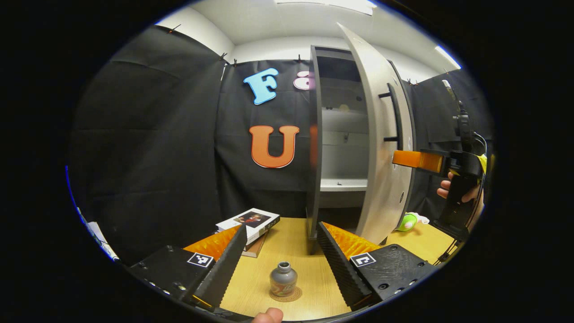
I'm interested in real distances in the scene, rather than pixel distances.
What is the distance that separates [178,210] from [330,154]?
925mm

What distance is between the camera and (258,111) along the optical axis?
863 mm

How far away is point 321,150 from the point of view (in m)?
0.404

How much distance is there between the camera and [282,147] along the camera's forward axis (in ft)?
2.768

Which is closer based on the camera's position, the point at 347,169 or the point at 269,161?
the point at 347,169

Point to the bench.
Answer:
(309, 278)

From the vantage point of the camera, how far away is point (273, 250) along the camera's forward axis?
0.485 meters

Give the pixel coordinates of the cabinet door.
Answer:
(380, 148)

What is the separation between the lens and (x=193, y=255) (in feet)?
0.198

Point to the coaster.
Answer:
[293,294]

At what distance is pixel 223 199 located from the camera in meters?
0.896

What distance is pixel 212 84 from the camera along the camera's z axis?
29.30 inches

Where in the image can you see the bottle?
(282, 280)

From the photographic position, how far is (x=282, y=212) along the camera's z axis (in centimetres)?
86.3

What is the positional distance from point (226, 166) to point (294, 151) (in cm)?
44.9

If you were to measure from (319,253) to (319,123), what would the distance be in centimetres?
55.4

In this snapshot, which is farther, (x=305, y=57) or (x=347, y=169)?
(x=305, y=57)

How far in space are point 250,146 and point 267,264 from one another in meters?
0.721

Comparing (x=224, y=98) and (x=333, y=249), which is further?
(x=224, y=98)

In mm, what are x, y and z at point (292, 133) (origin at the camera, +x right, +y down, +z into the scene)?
(39, -195, 844)

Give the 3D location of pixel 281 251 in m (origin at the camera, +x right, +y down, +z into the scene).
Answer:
(-0.017, 0.409, 0.478)
